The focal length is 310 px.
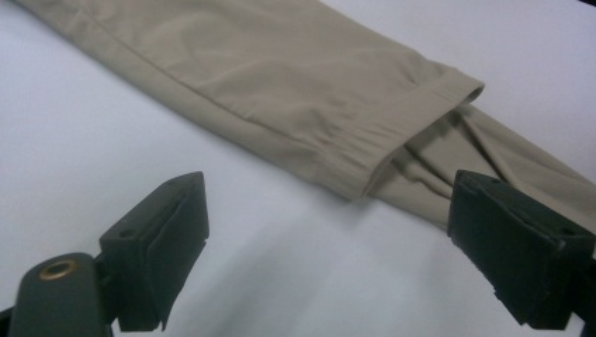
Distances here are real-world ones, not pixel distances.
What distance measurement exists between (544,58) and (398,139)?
242mm

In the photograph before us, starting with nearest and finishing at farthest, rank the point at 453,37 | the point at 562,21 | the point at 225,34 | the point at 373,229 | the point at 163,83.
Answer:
the point at 373,229, the point at 163,83, the point at 225,34, the point at 453,37, the point at 562,21

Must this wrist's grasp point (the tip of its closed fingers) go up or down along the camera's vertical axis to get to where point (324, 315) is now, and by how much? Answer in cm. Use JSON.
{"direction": "down", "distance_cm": 5.3}

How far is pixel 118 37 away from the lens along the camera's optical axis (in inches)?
8.22

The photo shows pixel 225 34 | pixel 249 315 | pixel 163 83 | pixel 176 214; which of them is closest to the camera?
pixel 176 214

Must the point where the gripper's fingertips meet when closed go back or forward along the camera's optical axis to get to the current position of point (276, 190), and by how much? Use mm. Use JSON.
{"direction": "forward", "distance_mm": 43}

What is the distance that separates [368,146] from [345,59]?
0.097 meters

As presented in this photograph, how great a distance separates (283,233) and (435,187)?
0.291 ft

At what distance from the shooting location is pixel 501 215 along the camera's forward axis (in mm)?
74

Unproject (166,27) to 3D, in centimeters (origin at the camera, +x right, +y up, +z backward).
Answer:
(-9.8, 10.5, -22.6)

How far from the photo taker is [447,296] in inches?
5.43

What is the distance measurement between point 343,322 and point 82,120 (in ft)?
0.550

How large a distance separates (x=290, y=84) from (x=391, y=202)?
0.327 ft

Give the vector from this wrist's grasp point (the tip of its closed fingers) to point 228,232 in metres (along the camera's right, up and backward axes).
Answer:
(-0.042, -0.022, -0.026)

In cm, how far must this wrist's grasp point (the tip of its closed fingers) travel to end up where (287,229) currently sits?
4.1

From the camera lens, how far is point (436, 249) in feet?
0.496

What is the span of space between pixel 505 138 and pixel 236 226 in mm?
178

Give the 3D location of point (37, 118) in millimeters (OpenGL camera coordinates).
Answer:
(-138, 27, -161)

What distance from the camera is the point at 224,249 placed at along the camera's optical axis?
13.5 centimetres

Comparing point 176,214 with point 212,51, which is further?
point 212,51

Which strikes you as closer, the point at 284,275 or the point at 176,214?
the point at 176,214

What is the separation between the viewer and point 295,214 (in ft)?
0.493

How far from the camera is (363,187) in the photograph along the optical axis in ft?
0.490

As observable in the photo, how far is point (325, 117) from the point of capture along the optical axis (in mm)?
179

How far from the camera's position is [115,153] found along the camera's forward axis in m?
0.155

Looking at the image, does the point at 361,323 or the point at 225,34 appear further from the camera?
the point at 225,34

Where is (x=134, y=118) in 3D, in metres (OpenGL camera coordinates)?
(-0.092, 0.028, -0.171)
